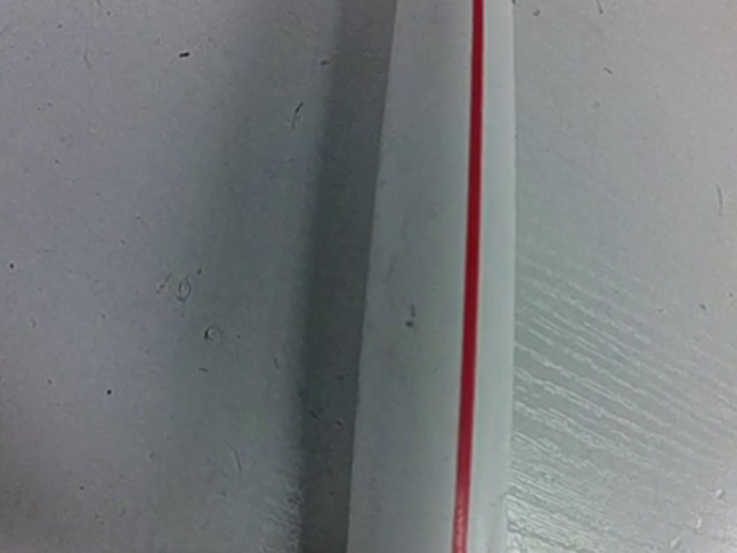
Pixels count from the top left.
In camera coordinates, the table at (x=84, y=226) has a depth of 98 millimetres.
In this image, the depth of the point at (x=237, y=349) is roughly 101 millimetres.
The distance of the table at (x=84, y=226) from the point at (x=298, y=150) is about 42 millimetres.
Of the pair the point at (x=367, y=544) and the point at (x=298, y=150), the one farther out is the point at (x=298, y=150).
From the lens, the point at (x=723, y=454) is about 125 millimetres away.
The estimated depth of the point at (x=625, y=123) from the camera is 142 millimetres.
Looking through the camera, the point at (x=89, y=322) is about 95 millimetres away.
The segment joining the point at (x=723, y=454) and the point at (x=89, y=322) has a length of 140 millimetres.
